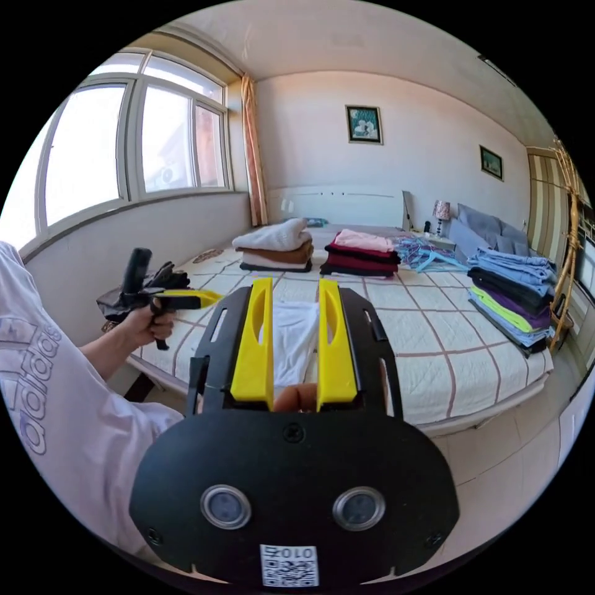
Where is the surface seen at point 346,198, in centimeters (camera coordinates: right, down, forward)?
(68.4, -146.2, 212.7)

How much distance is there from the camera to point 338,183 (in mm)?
2057

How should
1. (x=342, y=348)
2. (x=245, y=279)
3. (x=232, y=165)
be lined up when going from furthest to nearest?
(x=232, y=165) → (x=245, y=279) → (x=342, y=348)

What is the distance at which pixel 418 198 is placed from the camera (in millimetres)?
1874

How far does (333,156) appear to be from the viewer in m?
1.863

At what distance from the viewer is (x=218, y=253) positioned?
1.307 metres

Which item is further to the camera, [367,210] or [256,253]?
[367,210]

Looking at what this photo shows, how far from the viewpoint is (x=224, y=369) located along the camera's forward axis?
0.067m

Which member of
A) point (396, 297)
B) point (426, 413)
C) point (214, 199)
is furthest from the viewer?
point (214, 199)

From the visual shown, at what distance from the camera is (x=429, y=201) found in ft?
6.030

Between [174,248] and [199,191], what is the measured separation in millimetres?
693

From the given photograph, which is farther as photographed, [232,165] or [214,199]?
[232,165]

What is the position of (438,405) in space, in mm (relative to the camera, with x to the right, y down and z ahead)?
(343, 249, 294)

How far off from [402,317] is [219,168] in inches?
104.30

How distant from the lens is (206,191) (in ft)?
4.787

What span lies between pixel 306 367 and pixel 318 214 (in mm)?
2404

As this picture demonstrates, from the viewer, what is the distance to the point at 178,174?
46.00 inches

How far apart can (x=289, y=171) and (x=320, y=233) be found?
1.251 meters

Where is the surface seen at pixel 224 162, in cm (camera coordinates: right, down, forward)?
(-99.8, -190.9, 178.2)

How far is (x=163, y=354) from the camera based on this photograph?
468mm

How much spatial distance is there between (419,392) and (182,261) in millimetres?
1625

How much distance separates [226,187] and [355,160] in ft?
5.946

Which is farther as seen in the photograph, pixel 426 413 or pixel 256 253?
pixel 256 253
